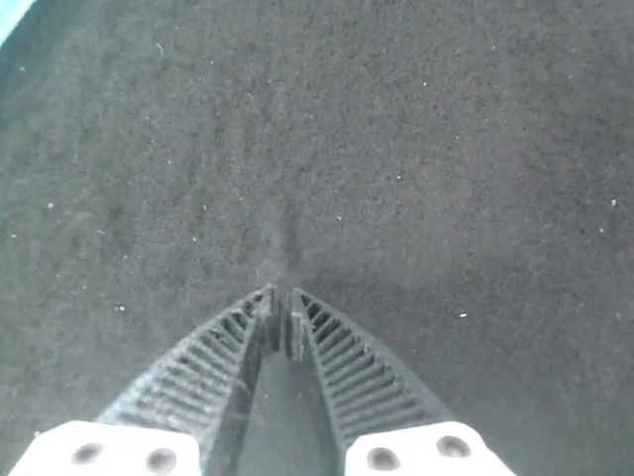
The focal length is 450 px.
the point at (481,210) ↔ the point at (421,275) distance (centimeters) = 3.0
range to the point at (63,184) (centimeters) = 15.2
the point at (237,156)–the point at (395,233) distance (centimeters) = 6.0
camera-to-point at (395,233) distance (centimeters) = 14.9
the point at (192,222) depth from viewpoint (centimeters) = 15.0
